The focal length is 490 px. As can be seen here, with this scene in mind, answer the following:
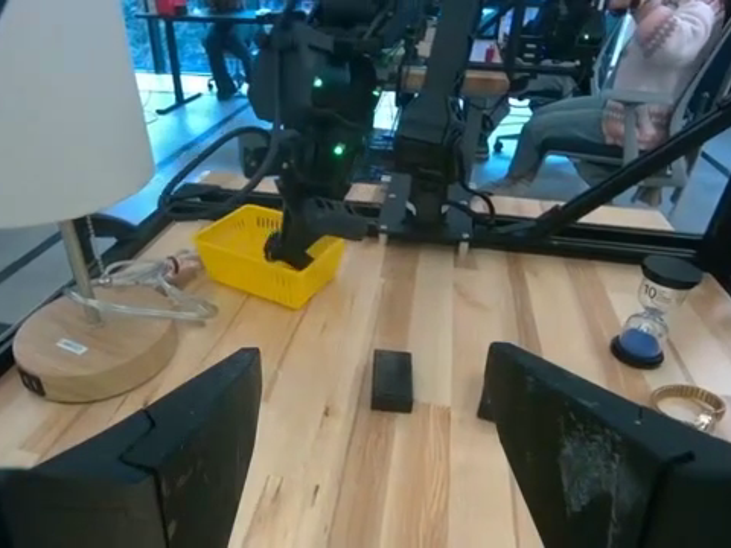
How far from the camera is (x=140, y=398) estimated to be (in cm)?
41.7

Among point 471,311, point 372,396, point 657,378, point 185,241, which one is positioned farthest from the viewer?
point 185,241

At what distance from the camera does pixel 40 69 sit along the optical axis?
28.9cm

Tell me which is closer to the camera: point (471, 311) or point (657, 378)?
point (657, 378)

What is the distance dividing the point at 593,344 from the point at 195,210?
0.551m

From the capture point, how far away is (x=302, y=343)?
492 mm

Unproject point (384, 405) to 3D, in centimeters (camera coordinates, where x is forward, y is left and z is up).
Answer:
(41.8, -1.6, -11.2)

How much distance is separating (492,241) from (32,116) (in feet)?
1.757

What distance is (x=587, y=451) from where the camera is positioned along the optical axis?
7.4 cm

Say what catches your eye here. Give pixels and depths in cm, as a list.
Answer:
- lamp shade (25, 92): 28.9 cm

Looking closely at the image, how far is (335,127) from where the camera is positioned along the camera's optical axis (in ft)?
1.414

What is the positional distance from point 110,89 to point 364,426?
0.319m

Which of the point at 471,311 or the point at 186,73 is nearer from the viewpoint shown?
the point at 471,311

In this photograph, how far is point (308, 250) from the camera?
1.913 feet

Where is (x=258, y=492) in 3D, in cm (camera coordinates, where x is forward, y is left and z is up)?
(34.8, 7.7, -15.7)

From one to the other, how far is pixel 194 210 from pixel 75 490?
72.6 centimetres

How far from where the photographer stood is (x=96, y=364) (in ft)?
1.328

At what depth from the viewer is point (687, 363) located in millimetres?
494
